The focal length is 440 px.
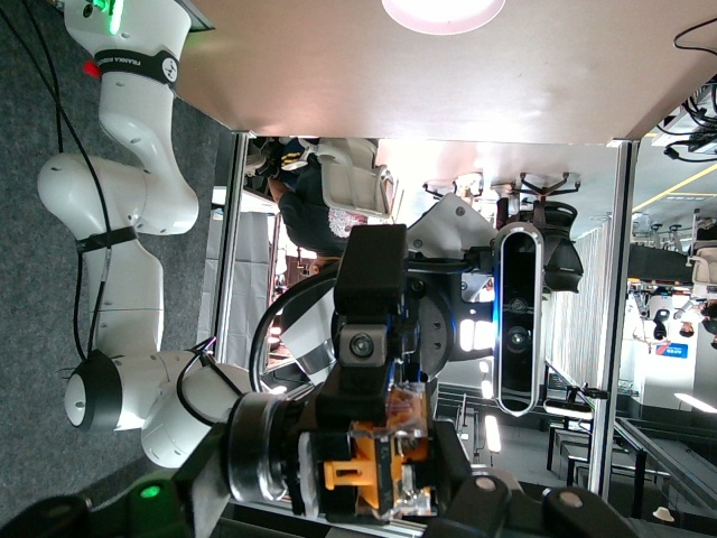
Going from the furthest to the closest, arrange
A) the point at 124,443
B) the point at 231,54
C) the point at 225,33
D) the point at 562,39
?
the point at 124,443 > the point at 231,54 > the point at 225,33 > the point at 562,39

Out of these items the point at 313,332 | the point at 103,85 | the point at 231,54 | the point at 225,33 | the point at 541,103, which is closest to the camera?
the point at 313,332

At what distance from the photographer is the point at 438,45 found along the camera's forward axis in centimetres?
80.8

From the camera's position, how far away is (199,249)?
141.4 cm

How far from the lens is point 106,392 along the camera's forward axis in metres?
0.53

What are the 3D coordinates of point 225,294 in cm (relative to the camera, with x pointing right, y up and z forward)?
(-43.1, -6.4, 137.0)

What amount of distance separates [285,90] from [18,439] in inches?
36.83

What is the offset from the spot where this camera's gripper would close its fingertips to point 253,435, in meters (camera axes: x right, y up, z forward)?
(-0.024, 0.011, -0.026)

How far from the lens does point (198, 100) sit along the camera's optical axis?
1.15 metres

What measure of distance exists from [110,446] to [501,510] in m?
1.25

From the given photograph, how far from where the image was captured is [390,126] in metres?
1.24

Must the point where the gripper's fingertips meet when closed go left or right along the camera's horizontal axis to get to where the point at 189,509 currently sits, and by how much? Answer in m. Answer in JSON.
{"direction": "left", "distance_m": 0.036}

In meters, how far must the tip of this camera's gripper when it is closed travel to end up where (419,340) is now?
0.09

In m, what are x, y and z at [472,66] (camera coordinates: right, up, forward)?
(0.223, 0.419, 0.873)

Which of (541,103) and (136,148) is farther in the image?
(541,103)

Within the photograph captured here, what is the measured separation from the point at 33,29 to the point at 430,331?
3.117 feet

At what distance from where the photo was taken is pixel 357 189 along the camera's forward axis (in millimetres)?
2444

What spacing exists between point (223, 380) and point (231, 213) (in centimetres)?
90.8

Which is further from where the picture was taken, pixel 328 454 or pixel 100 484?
pixel 100 484

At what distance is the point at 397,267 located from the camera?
161 mm

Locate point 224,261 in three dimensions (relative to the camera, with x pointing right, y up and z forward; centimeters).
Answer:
(-43.5, 3.9, 137.3)

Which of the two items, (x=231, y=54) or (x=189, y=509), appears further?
(x=231, y=54)

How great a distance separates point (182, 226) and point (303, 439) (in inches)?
29.11

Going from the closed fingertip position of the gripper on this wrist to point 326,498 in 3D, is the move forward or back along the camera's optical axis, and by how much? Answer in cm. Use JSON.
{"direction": "back", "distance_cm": 2.9}

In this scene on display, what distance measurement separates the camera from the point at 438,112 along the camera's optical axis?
111.7cm

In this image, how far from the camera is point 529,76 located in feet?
2.94

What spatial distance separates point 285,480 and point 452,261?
15.4cm
